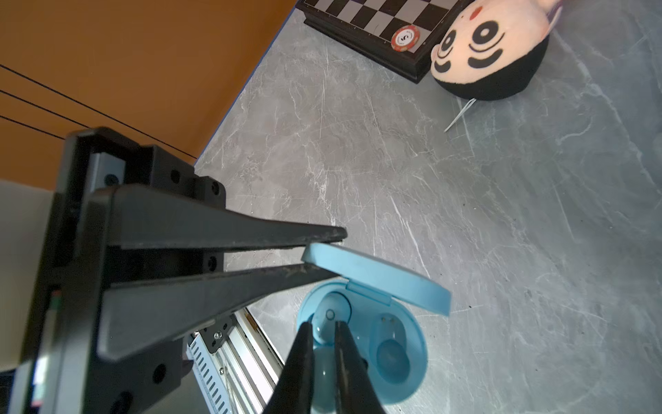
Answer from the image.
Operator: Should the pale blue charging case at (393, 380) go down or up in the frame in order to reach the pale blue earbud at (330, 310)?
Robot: up
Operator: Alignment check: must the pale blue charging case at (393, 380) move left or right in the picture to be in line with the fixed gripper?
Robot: left
